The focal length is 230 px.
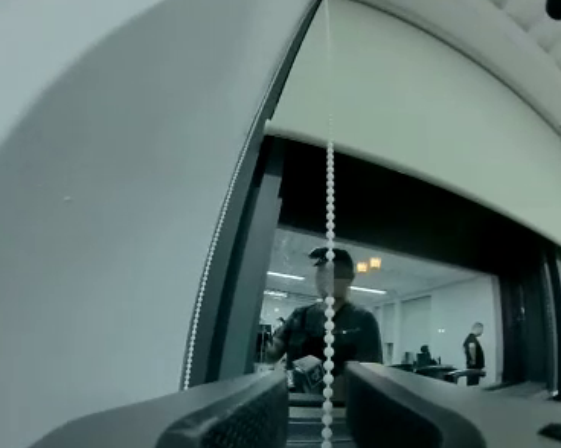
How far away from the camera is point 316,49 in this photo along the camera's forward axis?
1.518ft

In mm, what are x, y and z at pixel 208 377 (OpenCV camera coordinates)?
(-91, 178, 233)

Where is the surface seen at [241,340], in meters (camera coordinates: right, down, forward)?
(-0.052, 0.144, 0.265)

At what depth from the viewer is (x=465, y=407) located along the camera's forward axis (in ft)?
0.13

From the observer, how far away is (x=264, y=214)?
0.34 metres

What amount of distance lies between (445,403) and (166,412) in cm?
8.7

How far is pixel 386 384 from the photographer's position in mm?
67

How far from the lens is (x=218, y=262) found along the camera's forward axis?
0.893ft

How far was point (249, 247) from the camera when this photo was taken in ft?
1.04

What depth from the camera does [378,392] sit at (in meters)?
0.07

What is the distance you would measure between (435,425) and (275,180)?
14.04 inches

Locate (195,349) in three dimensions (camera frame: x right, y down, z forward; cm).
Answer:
(-9.8, 13.7, 22.8)

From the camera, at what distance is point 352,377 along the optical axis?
0.08 metres

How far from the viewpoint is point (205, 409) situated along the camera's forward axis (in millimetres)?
57
